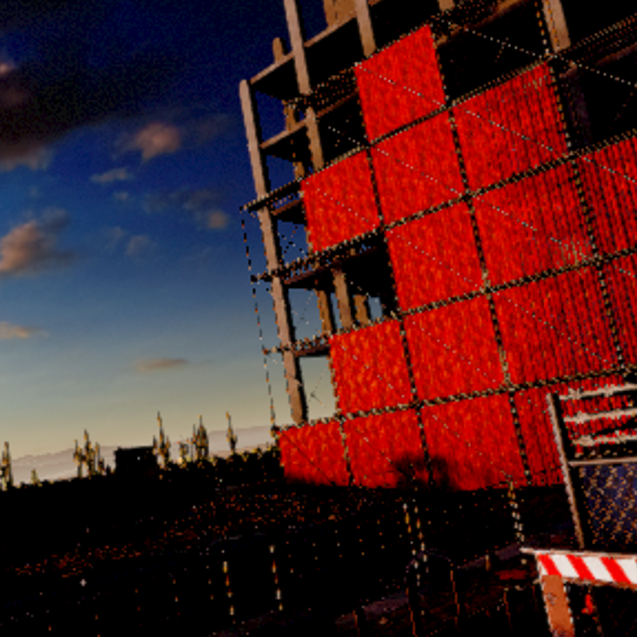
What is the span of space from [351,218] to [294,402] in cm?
1037

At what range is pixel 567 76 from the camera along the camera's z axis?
1232 inches

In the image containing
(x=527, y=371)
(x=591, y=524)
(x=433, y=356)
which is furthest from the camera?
(x=433, y=356)

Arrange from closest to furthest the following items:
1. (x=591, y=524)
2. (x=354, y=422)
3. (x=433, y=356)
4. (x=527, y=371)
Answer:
(x=591, y=524) < (x=527, y=371) < (x=433, y=356) < (x=354, y=422)

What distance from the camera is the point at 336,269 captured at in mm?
37252

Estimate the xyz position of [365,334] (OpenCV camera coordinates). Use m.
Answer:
(1.96, 0.76, 33.77)

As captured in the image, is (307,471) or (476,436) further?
(307,471)

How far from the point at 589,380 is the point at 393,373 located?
7.84m

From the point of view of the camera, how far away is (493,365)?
3029 centimetres

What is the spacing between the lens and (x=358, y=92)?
3733 centimetres

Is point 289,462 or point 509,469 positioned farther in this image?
point 289,462

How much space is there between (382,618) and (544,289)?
20812 millimetres

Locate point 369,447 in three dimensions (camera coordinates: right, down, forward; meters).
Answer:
(2.17, 5.92, 33.37)

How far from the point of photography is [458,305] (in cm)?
3128

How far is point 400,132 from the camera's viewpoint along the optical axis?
33.2m

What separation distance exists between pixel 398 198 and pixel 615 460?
29.6m

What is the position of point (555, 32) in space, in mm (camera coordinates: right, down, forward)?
(9003, -11222, 31144)

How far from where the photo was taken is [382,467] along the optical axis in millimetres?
32936

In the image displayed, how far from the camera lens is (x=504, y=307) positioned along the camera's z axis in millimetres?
30154

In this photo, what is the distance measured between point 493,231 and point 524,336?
14.3ft

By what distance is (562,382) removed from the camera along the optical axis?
94.3ft

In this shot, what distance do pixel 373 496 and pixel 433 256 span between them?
10.4m

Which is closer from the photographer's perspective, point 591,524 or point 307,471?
point 591,524
